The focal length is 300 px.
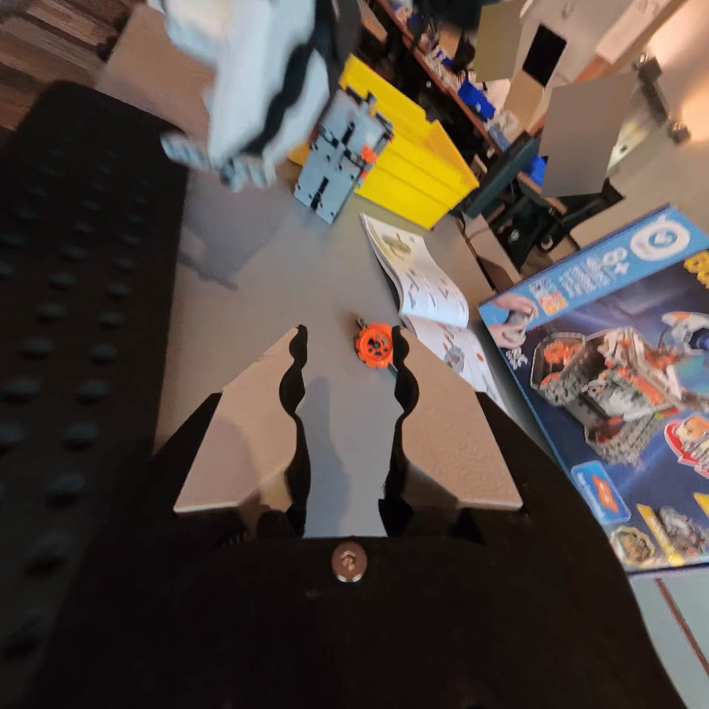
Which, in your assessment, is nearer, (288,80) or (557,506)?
(557,506)

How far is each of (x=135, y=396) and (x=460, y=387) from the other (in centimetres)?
15.5

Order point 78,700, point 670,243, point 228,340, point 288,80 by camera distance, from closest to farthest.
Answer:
point 78,700, point 288,80, point 228,340, point 670,243

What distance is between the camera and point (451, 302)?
39.3 centimetres

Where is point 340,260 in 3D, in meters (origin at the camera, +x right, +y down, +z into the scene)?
(-0.016, -0.109, 0.344)

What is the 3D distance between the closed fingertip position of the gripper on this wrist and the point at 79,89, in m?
0.310

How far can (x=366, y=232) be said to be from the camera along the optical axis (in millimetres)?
411

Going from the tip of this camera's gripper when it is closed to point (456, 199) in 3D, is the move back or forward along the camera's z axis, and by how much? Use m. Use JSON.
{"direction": "forward", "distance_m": 0.327}

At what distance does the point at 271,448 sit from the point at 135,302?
155 millimetres

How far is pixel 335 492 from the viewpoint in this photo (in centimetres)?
19.8

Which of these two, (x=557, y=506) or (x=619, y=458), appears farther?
(x=619, y=458)

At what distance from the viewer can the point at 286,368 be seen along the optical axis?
0.104 metres

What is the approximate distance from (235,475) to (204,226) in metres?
0.259

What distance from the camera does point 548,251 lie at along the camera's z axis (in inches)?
108.43

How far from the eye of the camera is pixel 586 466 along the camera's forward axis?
12.17 inches

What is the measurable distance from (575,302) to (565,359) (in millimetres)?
70

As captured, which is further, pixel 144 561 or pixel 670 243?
pixel 670 243

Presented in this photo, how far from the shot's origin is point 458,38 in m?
2.567

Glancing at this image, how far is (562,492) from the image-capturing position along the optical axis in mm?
65

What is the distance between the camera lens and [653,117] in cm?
494.4

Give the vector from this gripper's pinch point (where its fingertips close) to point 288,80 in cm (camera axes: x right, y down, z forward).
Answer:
(-3.4, -13.6, 0.8)

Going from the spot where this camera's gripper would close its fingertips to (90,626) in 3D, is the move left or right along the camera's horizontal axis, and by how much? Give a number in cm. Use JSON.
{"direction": "left", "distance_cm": 3.9}

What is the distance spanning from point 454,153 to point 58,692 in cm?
65.2

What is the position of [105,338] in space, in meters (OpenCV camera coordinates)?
(-0.130, -0.008, 0.155)

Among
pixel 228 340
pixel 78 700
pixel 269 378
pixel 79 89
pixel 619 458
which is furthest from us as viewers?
pixel 619 458

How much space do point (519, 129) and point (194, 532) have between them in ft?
9.518

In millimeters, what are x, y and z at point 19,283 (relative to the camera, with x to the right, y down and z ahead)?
(-166, -35, 148)
